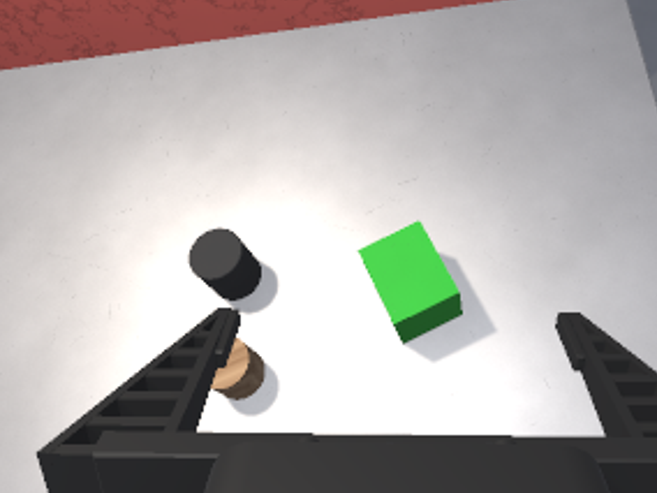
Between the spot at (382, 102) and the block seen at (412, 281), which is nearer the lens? The block seen at (412, 281)
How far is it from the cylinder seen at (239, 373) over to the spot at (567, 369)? 146 millimetres
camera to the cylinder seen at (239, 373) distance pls 287 millimetres
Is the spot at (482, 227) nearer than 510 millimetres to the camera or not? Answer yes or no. Yes
